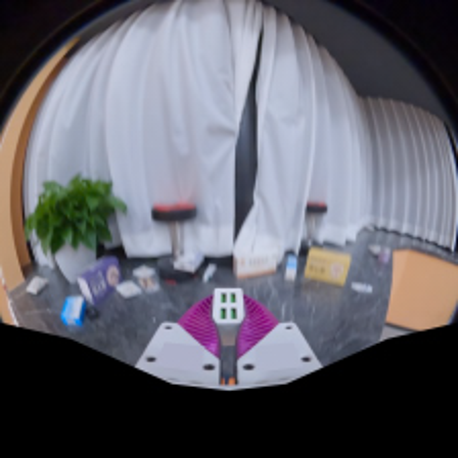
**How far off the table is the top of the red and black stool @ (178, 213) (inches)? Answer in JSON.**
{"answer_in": 10.3}

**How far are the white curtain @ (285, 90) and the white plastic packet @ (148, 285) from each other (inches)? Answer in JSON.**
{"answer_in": 36.0}

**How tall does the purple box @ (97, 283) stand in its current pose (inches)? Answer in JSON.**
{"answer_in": 3.9}

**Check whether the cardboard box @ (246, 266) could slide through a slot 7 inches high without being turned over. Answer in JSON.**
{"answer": true}

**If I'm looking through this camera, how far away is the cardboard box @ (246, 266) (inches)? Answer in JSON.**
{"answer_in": 25.9}

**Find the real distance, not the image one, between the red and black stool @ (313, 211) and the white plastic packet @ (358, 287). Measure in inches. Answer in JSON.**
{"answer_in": 16.3}

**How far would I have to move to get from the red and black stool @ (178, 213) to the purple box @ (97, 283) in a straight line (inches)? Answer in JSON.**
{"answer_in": 14.1}

